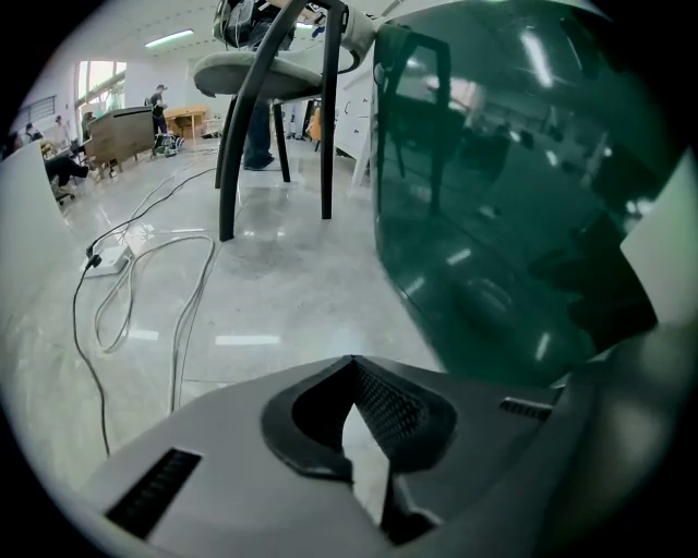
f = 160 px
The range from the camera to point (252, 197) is 22 inches.
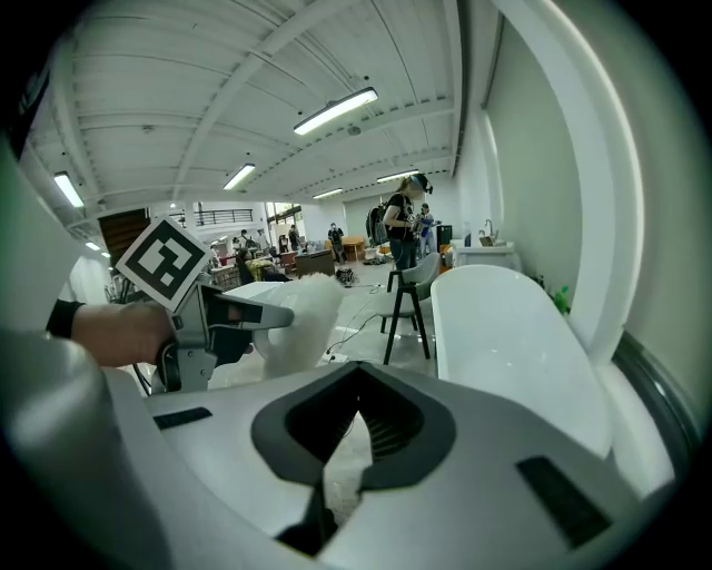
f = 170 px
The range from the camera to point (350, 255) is 224 inches.
